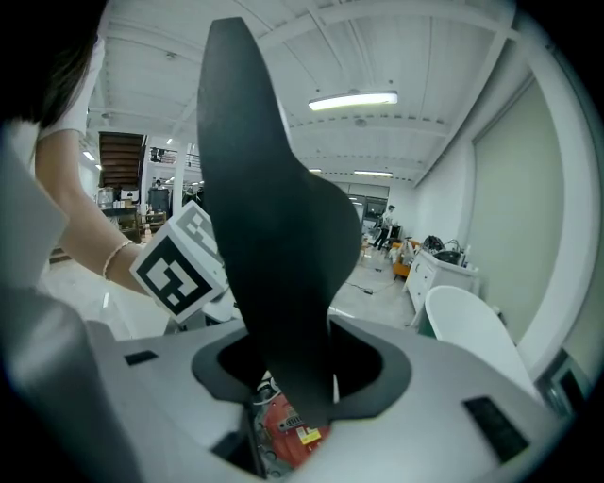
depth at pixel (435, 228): 2227 mm
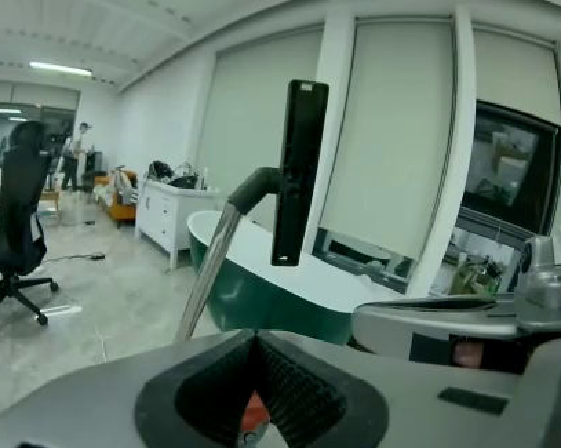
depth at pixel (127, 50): 2416 mm
